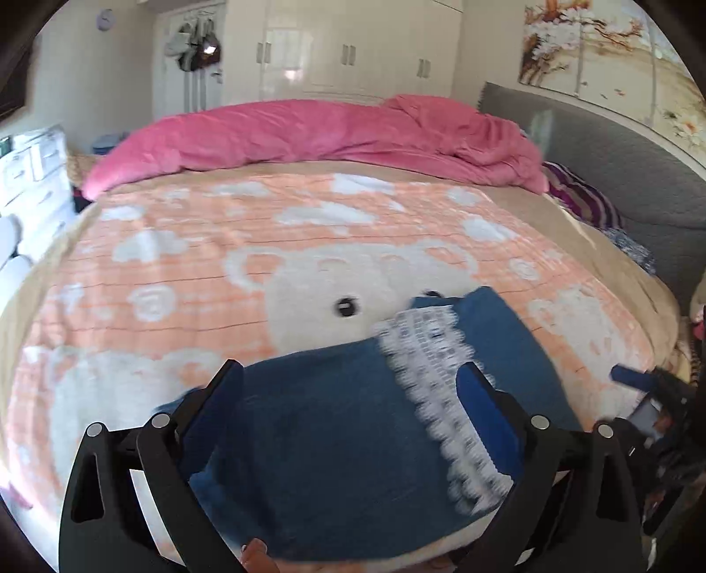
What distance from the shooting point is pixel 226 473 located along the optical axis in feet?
0.436

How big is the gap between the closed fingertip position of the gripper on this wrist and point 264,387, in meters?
0.098

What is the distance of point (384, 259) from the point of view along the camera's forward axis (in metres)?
0.394

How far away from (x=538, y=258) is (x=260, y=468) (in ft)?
1.875

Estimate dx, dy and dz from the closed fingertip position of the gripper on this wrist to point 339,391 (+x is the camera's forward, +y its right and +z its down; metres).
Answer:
(0.074, -0.009, 0.046)

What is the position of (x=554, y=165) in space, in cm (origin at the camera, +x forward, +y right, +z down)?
(101.1, 107.7, -65.2)

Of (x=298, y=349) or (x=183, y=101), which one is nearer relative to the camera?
(x=298, y=349)

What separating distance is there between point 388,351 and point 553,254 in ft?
1.692

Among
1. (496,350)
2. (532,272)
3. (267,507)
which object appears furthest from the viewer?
(532,272)

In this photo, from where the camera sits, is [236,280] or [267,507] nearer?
[267,507]

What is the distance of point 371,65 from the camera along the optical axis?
1973 millimetres

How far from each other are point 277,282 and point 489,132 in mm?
993

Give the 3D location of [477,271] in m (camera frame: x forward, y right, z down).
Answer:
(0.397, 0.202, -0.029)

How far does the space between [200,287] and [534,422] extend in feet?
1.144

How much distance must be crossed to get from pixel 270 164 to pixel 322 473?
80.4cm

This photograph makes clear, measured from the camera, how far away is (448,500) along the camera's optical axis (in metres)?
0.135

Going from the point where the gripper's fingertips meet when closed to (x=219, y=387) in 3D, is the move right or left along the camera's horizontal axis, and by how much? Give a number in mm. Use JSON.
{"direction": "left", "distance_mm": 49}

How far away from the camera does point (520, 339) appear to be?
24.9 cm

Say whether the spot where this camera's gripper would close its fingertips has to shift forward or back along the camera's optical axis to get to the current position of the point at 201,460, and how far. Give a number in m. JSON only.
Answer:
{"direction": "back", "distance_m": 0.065}

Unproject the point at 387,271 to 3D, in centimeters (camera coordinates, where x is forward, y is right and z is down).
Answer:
(37.3, 5.1, -2.6)

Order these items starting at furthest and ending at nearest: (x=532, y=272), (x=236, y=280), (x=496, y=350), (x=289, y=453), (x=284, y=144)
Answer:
(x=284, y=144)
(x=532, y=272)
(x=236, y=280)
(x=496, y=350)
(x=289, y=453)

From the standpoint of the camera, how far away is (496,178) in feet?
2.819

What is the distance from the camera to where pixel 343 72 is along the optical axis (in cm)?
199.9

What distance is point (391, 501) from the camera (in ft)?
0.443

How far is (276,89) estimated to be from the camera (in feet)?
6.573

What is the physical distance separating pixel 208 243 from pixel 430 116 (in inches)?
36.38

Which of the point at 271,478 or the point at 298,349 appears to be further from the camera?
the point at 298,349
